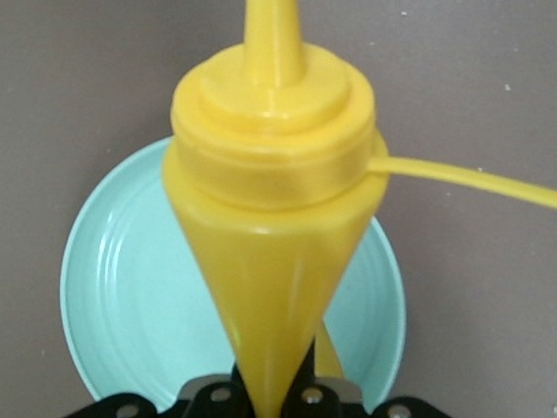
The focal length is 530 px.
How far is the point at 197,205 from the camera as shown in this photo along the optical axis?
4.00 inches

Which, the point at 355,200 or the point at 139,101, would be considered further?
the point at 139,101

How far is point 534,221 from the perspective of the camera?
0.279 metres

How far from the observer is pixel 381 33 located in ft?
0.926

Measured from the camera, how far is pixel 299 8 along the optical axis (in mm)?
291

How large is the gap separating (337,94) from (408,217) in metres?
0.197

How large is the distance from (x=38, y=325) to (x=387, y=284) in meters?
0.228

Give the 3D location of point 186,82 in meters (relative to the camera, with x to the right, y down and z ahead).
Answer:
(-0.019, -0.027, 0.112)

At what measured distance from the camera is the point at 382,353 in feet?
0.949

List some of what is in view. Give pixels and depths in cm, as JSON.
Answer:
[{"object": "yellow squeeze bottle", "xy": [273, 205], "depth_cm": 10.0}]

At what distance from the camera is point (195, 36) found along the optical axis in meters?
0.306

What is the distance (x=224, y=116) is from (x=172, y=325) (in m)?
0.249

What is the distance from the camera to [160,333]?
1.074 feet

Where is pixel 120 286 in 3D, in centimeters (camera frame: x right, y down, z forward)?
(-9.3, 4.5, 32.7)

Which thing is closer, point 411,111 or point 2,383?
point 411,111

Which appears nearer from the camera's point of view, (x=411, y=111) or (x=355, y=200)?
(x=355, y=200)

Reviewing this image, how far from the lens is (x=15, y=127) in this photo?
341mm

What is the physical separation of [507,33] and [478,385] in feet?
0.646
